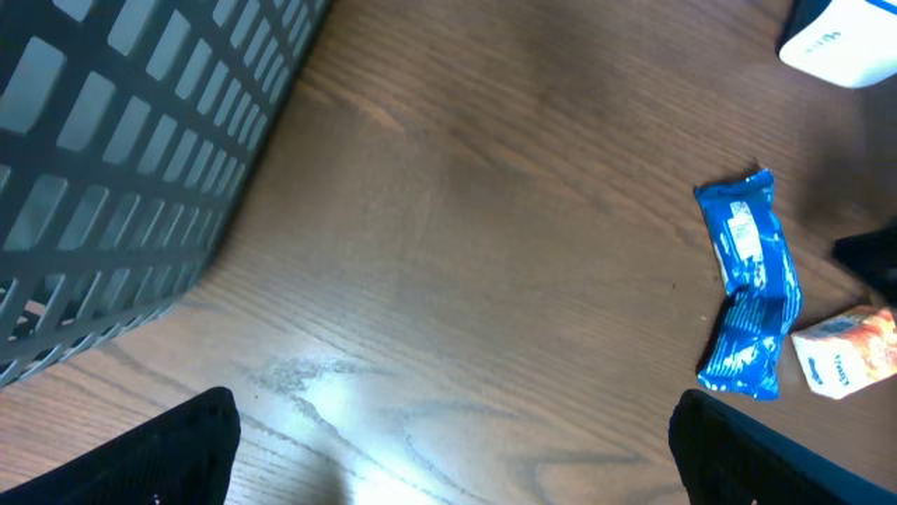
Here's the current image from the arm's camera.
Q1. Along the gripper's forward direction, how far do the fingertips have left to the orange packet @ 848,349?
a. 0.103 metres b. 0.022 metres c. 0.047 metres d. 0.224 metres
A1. d.

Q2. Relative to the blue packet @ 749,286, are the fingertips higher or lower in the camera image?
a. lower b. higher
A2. a.

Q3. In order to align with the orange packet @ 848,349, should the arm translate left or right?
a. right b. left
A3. a.

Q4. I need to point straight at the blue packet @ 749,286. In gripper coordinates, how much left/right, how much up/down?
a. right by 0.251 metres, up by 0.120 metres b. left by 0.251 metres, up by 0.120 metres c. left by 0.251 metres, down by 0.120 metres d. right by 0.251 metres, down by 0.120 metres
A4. d.

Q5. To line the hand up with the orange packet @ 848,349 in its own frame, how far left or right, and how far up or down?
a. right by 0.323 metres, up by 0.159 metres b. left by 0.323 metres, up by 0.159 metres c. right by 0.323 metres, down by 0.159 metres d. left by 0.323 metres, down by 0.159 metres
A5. c.

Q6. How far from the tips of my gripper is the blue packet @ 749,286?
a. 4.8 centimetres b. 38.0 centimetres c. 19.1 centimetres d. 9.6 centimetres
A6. b.

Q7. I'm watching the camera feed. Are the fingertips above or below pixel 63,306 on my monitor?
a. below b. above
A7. a.

